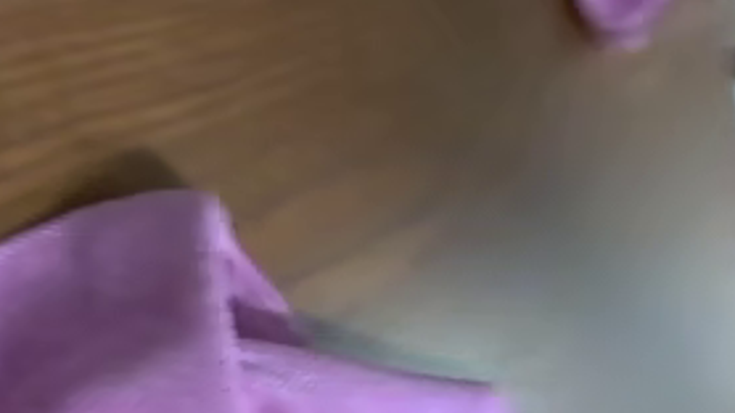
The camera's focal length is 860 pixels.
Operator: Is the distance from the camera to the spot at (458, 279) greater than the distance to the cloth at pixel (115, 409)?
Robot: yes
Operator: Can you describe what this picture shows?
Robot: A blurry close view shows folded purple fabric on a brown wooden surface, with a pale glare on the right and another bit of purple at the top.
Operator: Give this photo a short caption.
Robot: Blurry purple fabric on wood
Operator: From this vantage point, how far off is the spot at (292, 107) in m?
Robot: The distance between the lens and the spot at (292, 107) is 0.294 m.
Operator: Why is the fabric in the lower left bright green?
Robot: It isn't green; it's purple.
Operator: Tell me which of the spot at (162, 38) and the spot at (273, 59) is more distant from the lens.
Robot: Of the spot at (162, 38) and the spot at (273, 59), the more distant from the viewpoint is the spot at (273, 59).
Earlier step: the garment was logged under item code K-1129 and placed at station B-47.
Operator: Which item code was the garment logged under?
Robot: The garment was logged under item code K-1129.
